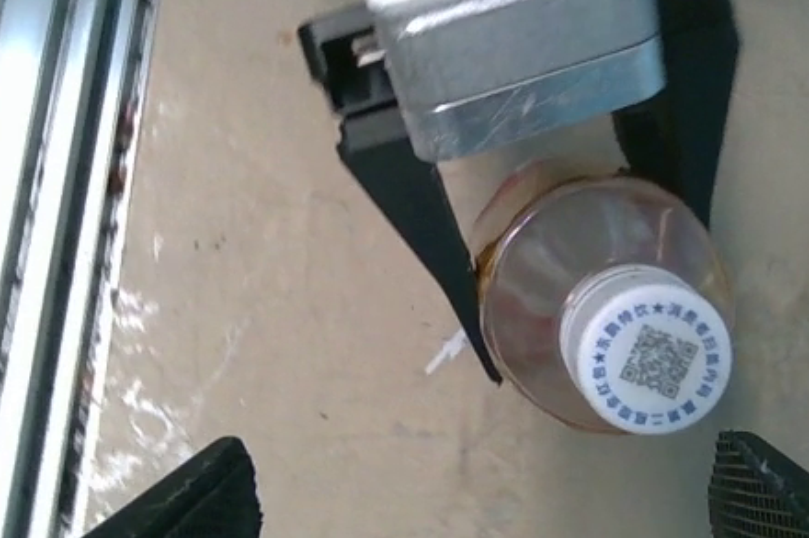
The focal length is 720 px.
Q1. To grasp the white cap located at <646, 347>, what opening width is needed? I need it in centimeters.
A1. Approx. 3.4 cm

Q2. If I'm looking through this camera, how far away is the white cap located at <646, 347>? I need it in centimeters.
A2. Approx. 13.3 cm

